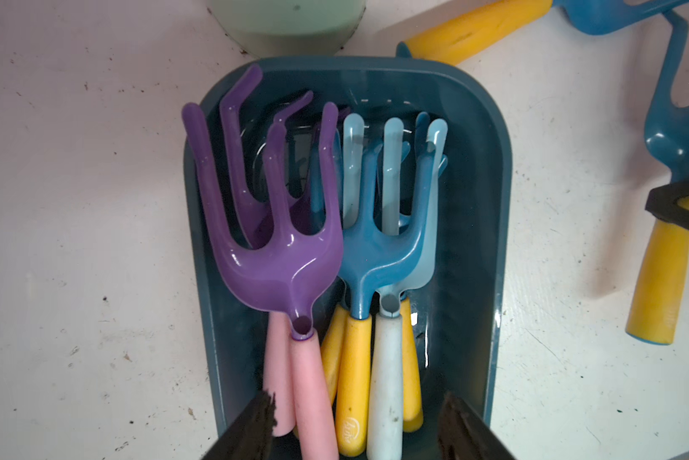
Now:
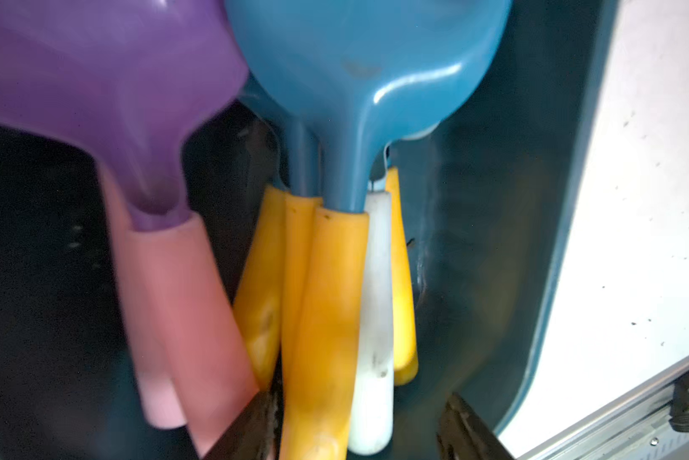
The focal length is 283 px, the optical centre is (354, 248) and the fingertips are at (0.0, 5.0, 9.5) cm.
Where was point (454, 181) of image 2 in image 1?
[444, 301]
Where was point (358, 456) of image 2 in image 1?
out of view
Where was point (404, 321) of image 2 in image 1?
[412, 390]
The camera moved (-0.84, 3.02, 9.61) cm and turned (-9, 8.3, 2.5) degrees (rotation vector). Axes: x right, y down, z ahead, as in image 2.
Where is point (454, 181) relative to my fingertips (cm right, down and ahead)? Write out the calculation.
Same point in image 1: (444, 301)
Lens distortion: small, but non-square pixels can throw off triangulation
Depth by eye ~ 13.1 cm
Right of the camera ~ 4.6 cm
Down from the camera ~ -2.9 cm
Offset = (right, down, depth) - fingertips = (4.6, -2.9, 13.1) - (0.0, 5.0, 9.5) = (4.6, -7.9, 3.6) cm
Between the fingers? no
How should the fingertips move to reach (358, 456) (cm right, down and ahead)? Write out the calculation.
Same point in image 1: out of view, so can't triangulate
Depth by eye ~ 12.4 cm
Right of the camera ~ 0.2 cm
Down from the camera ~ 8.5 cm
Offset = (right, down, depth) - fingertips = (0.2, 8.5, 12.4) - (0.0, 5.0, 9.5) = (0.2, 3.5, 2.9) cm
Between the fingers? no
